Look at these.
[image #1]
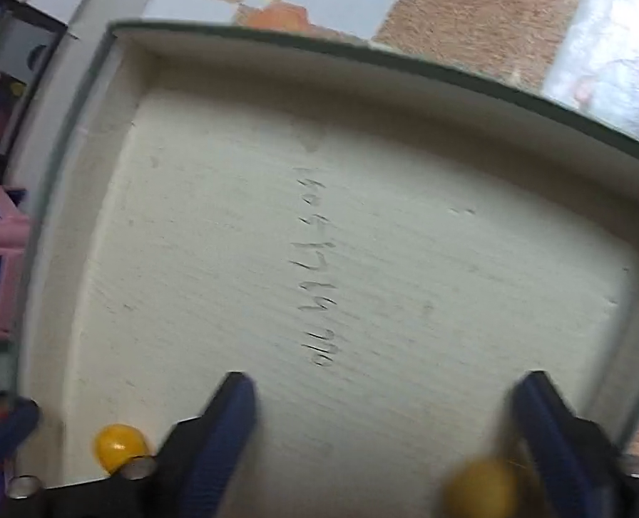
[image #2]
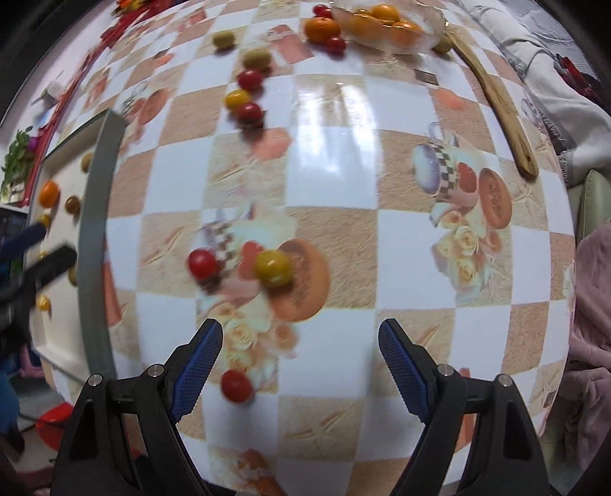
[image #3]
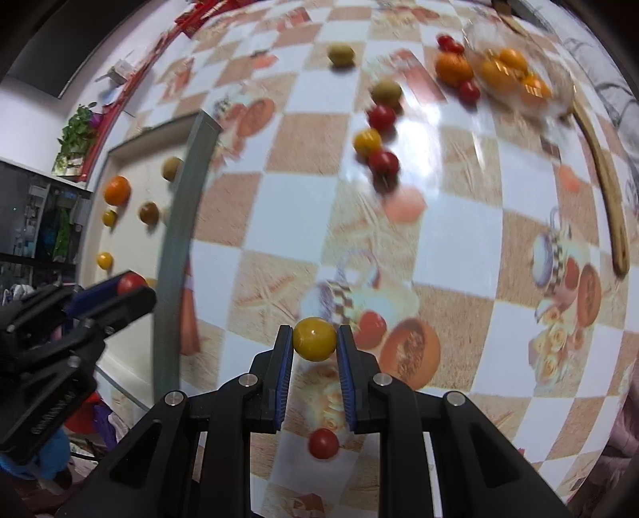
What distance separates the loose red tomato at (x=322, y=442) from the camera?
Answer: 13.7 cm.
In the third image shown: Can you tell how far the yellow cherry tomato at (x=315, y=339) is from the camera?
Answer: 11.1 cm.
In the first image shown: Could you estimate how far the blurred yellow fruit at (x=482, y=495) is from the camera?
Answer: 10.2 cm.
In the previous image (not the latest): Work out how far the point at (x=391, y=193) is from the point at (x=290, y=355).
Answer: 12.9 cm.
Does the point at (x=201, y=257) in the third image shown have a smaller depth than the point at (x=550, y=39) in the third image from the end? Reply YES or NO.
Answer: NO.
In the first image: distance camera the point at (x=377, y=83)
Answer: 11.8 cm.
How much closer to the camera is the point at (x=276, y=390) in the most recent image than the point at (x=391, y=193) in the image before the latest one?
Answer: 7.3 cm.
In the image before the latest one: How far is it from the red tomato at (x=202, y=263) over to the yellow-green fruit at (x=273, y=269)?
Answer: 4.8 cm.
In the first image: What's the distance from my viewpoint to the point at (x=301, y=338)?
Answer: 13.8 cm.
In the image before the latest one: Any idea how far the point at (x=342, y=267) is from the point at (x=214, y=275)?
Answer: 8.7 cm.
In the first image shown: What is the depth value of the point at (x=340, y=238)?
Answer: 13.5 cm.
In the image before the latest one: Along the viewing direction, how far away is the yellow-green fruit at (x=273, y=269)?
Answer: 13.5 cm.
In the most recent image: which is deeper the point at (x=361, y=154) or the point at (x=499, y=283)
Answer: The point at (x=361, y=154).
